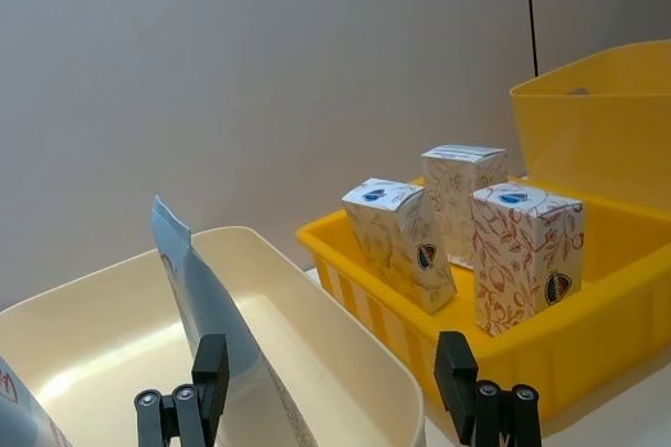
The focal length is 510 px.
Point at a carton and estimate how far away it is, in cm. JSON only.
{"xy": [529, 229], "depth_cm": 28.2}
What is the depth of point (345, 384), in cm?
33.4
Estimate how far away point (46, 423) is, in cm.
22.1
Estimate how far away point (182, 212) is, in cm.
46.8
